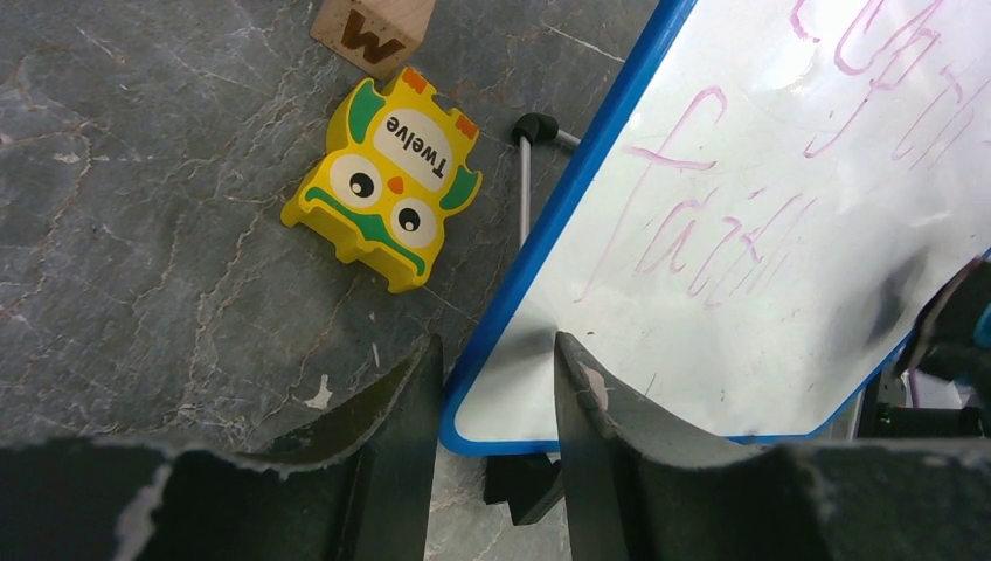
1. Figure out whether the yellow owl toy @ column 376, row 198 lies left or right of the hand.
Left
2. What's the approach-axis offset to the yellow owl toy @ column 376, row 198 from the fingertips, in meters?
0.043 meters
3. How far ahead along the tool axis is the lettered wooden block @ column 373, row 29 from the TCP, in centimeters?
8.9 centimeters
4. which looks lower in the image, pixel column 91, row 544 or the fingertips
Pixel column 91, row 544
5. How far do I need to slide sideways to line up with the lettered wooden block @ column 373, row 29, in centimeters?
4.0 centimeters to the left
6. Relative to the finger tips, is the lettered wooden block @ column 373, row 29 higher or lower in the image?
Higher
